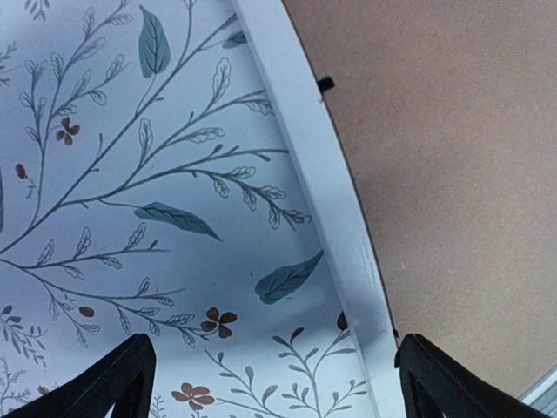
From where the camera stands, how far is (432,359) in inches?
2.82

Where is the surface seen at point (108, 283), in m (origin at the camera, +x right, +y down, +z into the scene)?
(-0.072, 0.033, 0.110)

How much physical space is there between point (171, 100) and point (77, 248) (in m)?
0.074

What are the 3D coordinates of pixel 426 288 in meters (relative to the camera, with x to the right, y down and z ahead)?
(0.063, 0.035, 0.110)

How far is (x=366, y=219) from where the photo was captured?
0.104 metres

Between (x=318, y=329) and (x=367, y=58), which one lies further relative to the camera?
(x=318, y=329)

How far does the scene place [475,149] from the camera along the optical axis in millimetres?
105

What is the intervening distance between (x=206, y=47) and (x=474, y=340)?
0.600 feet

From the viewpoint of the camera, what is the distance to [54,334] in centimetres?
11.1

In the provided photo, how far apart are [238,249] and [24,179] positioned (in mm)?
104

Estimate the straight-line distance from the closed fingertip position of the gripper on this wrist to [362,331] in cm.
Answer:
3.5

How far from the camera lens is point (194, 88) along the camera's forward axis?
0.342 feet

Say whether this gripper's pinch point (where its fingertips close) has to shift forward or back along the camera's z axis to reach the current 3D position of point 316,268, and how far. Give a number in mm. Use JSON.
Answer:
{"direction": "forward", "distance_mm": 22}

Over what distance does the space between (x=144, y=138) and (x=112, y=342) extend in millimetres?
93

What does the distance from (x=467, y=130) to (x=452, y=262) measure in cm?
5.6

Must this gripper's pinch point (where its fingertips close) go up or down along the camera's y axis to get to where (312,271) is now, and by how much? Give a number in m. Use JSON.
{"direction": "up", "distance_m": 0.025}

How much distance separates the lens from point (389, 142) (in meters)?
0.102

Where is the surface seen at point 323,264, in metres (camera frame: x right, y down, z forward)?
(0.019, 0.024, 0.116)

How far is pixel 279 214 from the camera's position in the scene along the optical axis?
11.2 centimetres

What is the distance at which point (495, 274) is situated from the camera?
0.371 feet

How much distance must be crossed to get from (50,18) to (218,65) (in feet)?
0.304

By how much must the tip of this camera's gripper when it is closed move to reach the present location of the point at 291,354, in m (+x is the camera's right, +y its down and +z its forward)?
(0.007, 0.014, 0.026)

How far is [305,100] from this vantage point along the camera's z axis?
3.66 inches
